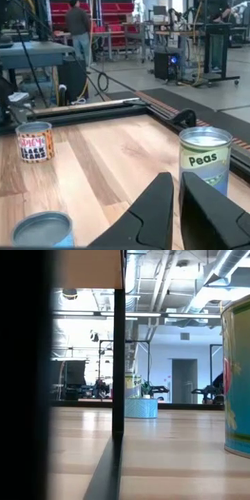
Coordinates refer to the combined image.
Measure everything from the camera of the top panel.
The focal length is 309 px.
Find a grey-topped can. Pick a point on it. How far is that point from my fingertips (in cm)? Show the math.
Where the fingertips would meet: at (179, 187), depth ≈ 10.9 cm
Grey-topped can: at (43, 229), depth ≈ 35.3 cm
Forward = object depth - fingertip depth = 35.3 - 10.9 = 24.4 cm
Right of the fingertips ≈ -13.3 cm
Down from the fingertips ≈ 9.0 cm
Distance = sqrt(forward^2 + right^2 + down^2) = sqrt(24.4^2 + (-13.3)^2 + 9.0^2) = 29.2 cm
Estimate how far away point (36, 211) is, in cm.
42.4
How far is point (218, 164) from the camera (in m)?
0.39
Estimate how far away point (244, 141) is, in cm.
274.1
